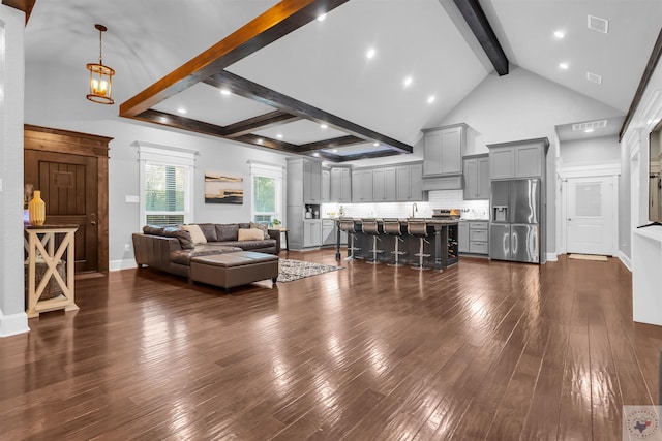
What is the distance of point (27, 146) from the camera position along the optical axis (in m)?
4.89

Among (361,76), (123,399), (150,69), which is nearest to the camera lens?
(123,399)

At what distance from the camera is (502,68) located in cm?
736

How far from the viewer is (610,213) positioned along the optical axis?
7848mm

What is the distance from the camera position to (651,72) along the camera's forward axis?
418 cm

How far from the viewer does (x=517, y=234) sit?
688 centimetres

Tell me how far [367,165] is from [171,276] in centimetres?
675

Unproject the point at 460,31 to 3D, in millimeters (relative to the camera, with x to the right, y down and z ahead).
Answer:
(2433, -3547, 5988)

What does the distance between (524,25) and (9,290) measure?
7689 mm

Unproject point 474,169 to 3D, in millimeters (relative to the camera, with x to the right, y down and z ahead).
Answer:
(3555, -1258, 7930)

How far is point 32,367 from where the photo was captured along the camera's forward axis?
7.03 feet

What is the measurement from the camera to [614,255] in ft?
25.4

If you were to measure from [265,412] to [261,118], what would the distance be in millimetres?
6137

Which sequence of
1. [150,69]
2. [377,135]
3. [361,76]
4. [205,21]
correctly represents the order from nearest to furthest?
1. [205,21]
2. [150,69]
3. [361,76]
4. [377,135]

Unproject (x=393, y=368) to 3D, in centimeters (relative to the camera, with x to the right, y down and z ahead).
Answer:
(42, 100, 215)

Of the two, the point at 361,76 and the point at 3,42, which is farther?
the point at 361,76

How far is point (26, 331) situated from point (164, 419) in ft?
7.18

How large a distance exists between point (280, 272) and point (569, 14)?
18.6 feet

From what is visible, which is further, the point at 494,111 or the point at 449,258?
the point at 494,111

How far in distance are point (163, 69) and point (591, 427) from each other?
6.04 meters

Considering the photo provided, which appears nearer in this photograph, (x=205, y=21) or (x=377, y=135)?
(x=205, y=21)

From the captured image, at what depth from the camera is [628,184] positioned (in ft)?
20.5

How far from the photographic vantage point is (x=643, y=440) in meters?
1.48
